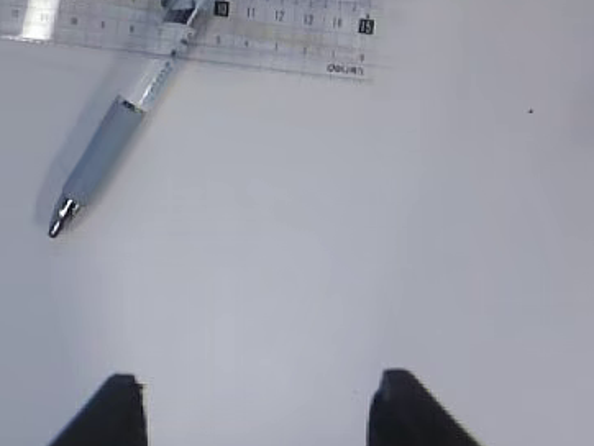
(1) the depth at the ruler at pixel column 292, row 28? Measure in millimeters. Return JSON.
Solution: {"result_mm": 285}
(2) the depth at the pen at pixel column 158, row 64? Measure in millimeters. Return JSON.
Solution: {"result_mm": 280}
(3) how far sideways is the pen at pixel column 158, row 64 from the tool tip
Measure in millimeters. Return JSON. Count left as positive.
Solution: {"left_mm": 30}
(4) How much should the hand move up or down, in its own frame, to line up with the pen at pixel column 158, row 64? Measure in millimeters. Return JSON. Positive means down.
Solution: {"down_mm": -9}
